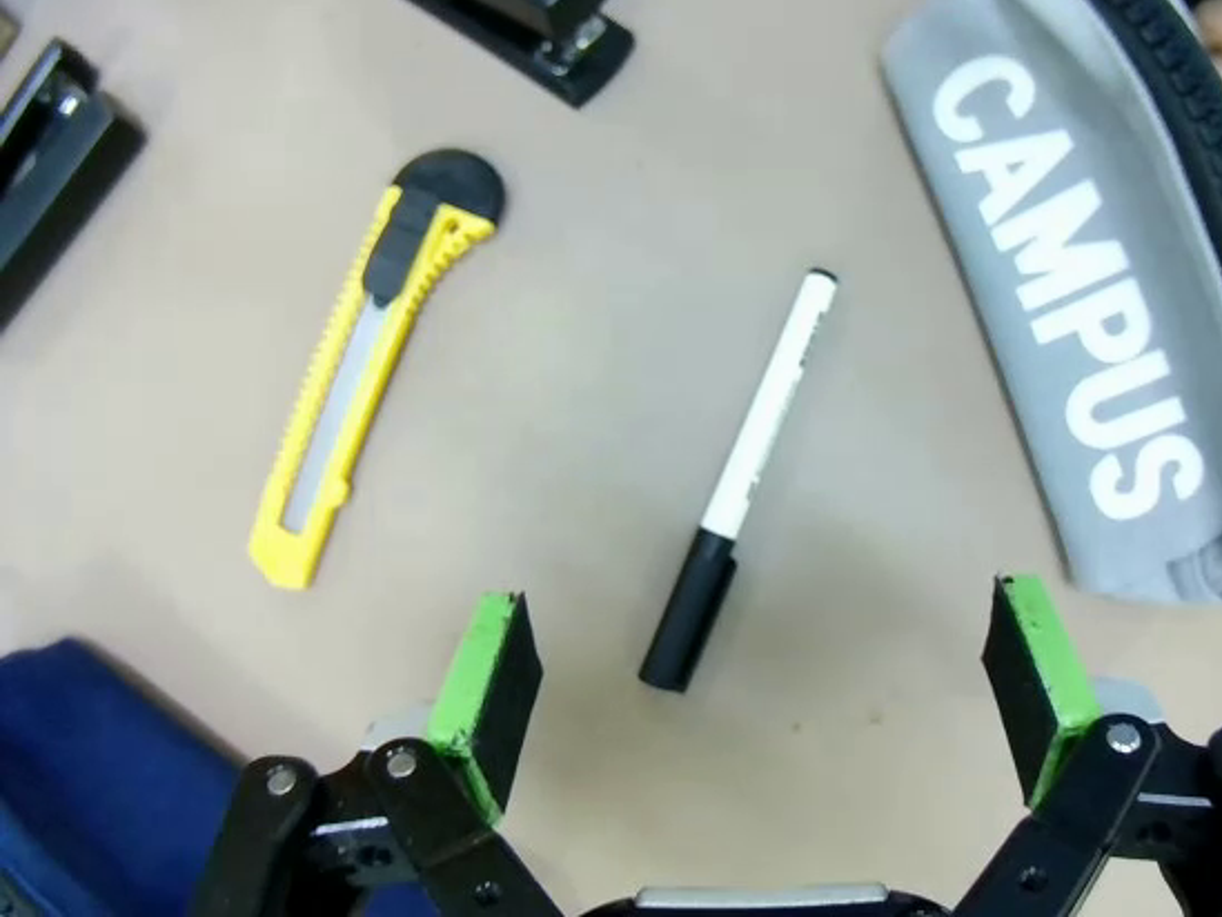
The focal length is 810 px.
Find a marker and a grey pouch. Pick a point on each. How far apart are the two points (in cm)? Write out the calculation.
Marker: at (708, 566), depth ~ 23.5 cm
Grey pouch: at (1071, 125), depth ~ 21.5 cm
Offset across the image ~ 16.8 cm
Depth offset = 23.5 - 21.5 = 2.0 cm
Distance = sqrt(offset across the image**2 + depth offset**2) = sqrt(16.8**2 + 2.0**2) = 16.9 cm
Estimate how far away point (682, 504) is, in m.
0.246
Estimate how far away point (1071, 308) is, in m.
0.233
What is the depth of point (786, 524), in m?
0.249
